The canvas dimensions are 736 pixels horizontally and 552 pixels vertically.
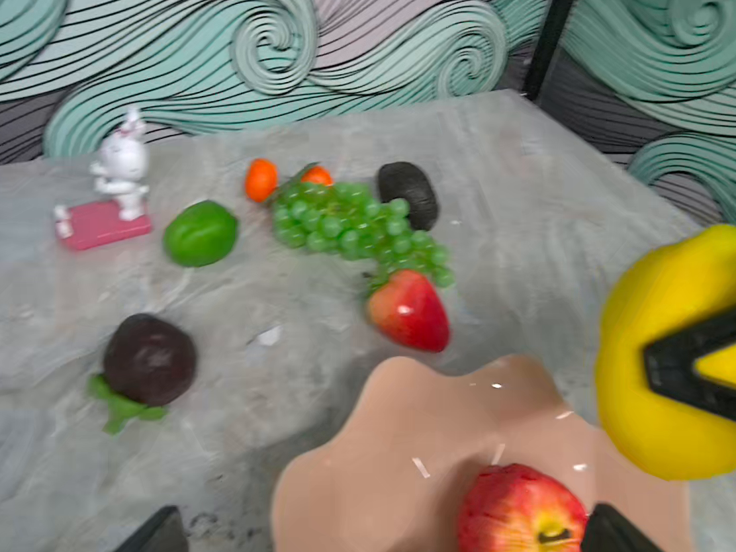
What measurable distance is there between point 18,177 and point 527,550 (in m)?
0.55

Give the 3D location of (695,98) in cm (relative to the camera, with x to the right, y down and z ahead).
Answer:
(45.4, -23.0, 59.6)

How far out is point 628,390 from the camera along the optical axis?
149mm

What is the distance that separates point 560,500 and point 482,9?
0.67m

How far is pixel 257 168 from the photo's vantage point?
46.5 centimetres

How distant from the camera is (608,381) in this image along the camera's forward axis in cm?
15.3

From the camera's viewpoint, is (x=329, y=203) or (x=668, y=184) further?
(x=668, y=184)

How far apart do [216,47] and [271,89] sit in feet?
0.28

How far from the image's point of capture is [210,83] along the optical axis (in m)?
0.56

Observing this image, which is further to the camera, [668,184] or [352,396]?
[668,184]

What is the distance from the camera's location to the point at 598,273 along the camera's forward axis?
18.81 inches

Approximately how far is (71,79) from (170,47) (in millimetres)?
108

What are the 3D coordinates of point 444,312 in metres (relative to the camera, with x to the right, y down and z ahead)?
(0.065, 0.029, 0.379)

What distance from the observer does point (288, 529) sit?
227mm

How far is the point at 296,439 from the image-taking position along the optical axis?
0.32 m

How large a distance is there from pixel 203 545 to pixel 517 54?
31.64 inches

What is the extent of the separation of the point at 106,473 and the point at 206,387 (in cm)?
7.7

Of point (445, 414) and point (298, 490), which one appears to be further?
point (445, 414)

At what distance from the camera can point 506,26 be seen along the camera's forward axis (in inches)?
28.44

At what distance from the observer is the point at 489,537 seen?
0.759 ft

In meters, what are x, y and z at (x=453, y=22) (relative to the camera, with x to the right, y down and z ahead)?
(0.132, -0.363, 0.672)

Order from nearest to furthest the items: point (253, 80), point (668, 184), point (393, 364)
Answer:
point (393, 364), point (253, 80), point (668, 184)

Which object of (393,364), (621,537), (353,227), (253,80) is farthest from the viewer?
(253,80)
